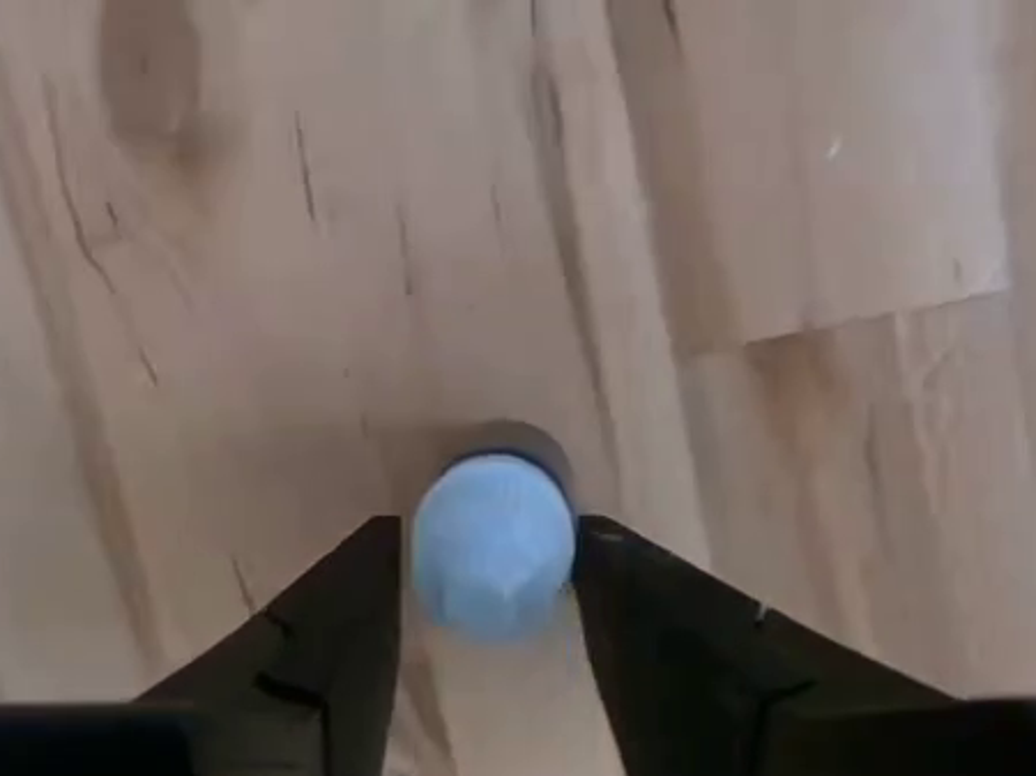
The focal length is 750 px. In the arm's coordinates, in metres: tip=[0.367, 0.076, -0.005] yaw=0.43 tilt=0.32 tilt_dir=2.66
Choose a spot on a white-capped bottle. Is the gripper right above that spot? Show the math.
White-capped bottle: at (489, 542)
Going straight down, the gripper lands at: (501, 543)
Gap right in the image: about 0.000 m
Gap up in the image: about 0.004 m
Image right, in the arm's axes = (cos(yaw), sin(yaw)) = (cos(0.43), sin(0.43)) = (0.909, 0.417)
Image up, in the arm's axes = (-sin(yaw), cos(yaw)) = (-0.417, 0.909)
Move = gap right * image right + gap up * image up = 0.000 * (0.909, 0.417) + 0.004 * (-0.417, 0.909) = (-0.002, 0.004) m
Target = tip + move = (0.367, 0.076) + (-0.002, 0.004) = (0.365, 0.080) m
Distance to move = sqrt((-0.002)^2 + 0.004^2) = 0.004 m
Lined up (within 0.02 m)? 0.004 < 0.02, so yes
